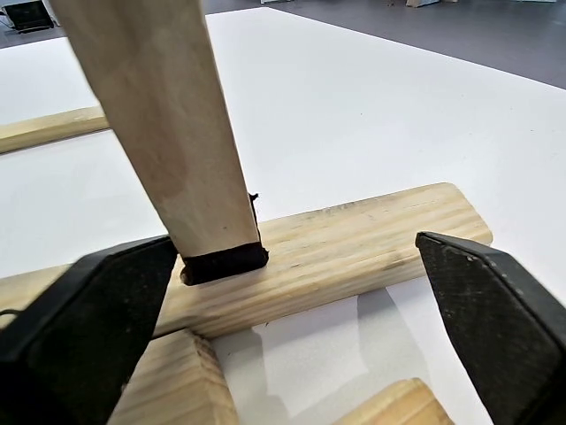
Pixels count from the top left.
Question: Check which of the surface at <230, 394> and the surface at <507, 306> is farther from the camera. Format: JSON
Answer: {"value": "surface at <230, 394>"}

Question: Check which of the surface at <300, 197> and the leg @ <181, 137> is farther from the camera. Format: JSON
Answer: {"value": "surface at <300, 197>"}

Question: Check which of the surface at <317, 397> and the surface at <133, 115> is farther from the camera. Format: JSON
Answer: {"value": "surface at <317, 397>"}

Question: Check which of the surface at <119, 137> and the surface at <348, 191> is farther from the camera. Format: JSON
Answer: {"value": "surface at <348, 191>"}

